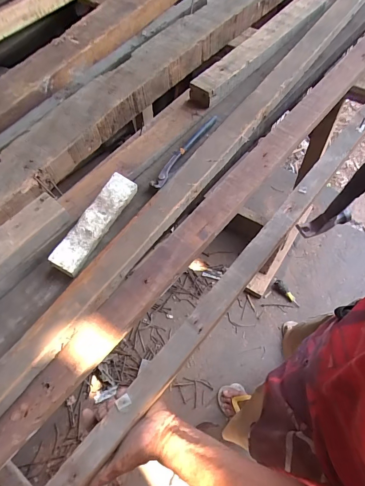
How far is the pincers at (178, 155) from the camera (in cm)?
65.0
